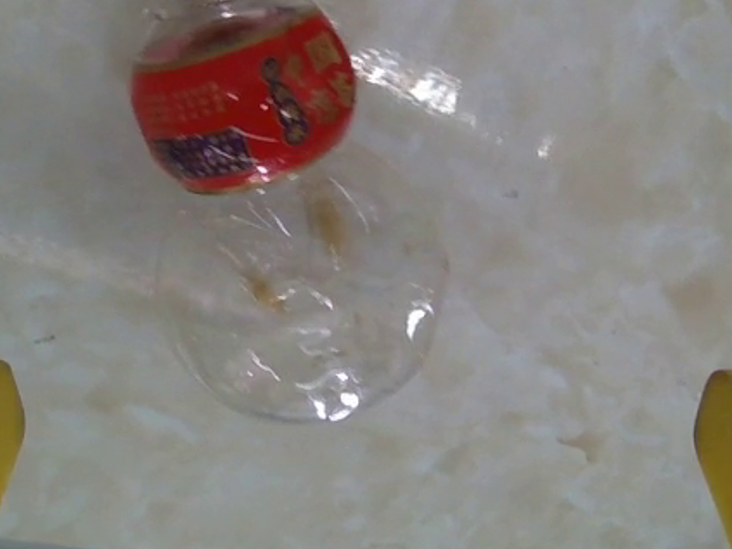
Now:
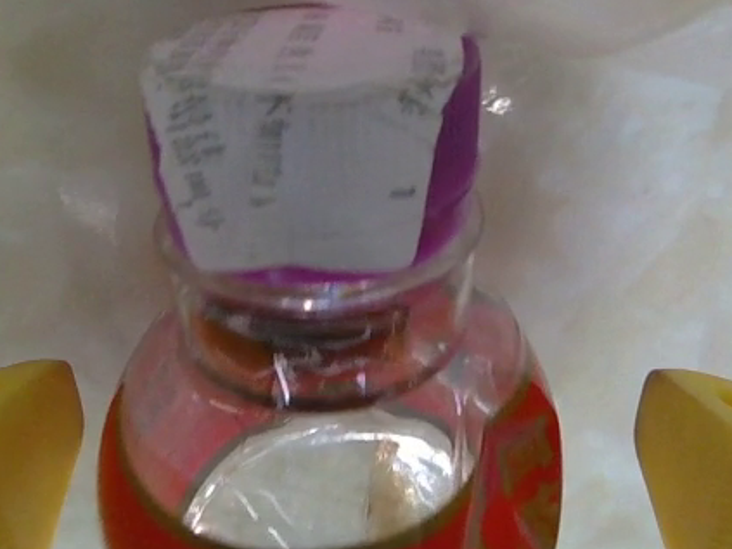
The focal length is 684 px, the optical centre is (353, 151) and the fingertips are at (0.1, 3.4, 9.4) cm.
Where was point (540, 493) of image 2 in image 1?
[339, 77]
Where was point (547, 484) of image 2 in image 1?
[342, 73]
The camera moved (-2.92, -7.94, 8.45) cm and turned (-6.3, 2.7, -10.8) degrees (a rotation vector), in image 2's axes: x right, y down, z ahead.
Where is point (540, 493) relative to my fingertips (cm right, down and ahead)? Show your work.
Match in image 1: (339, 77)
Lens distortion: small
Corrected for the turn = (339, 77) rotated by (6.3, -2.7, 10.8) degrees = (328, -4)
Parallax in y = -4 − 493 = -497 px
Pixels from centre = -4 − 151 = -155 px
Depth = (focal length × move down − pixels from centre × move ahead) / parallax = (684 × (-7.94) − (-155) × 8.45) / (-497) = (-5430.96 − (-1309.75)) / (-497) = -4121.21 / (-497) = 8.3 cm
Right of the camera = (x − centre x) × depth / focal length = (540 − 353) × 8.3 / 684 = 2.3 cm
Down from the camera = (y − centre y) × depth / focal length = (493 − 151) × 8.3 / 684 = 4.2 cm
Offset = (right, down, depth) − fingertips = (2.3, 4.2, 8.3) − (0.1, 3.4, 9.4) = (2.2, 0.8, -1.1) cm
Between the fingers? maybe
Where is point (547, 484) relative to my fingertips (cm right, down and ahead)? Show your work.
Match in image 1: (342, 73)
Lens distortion: small
Corrected for the turn = (342, 73) rotated by (6.3, -2.7, 10.8) degrees = (332, -8)
Parallax in y = -8 − 484 = -492 px
Pixels from centre = -8 − 151 = -159 px
Depth = (focal length × move down − pixels from centre × move ahead) / parallax = (684 × (-7.94) − (-159) × 8.45) / (-492) = (-5430.96 − (-1343.55)) / (-492) = -4087.41 / (-492) = 8.3 cm
Right of the camera = (x − centre x) × depth / focal length = (547 − 353) × 8.3 / 684 = 2.4 cm
Down from the camera = (y − centre y) × depth / focal length = (484 − 151) × 8.3 / 684 = 4.0 cm
Offset = (right, down, depth) − fingertips = (2.4, 4.0, 8.3) − (0.1, 3.4, 9.4) = (2.3, 0.6, -1.1) cm
Between the fingers? maybe
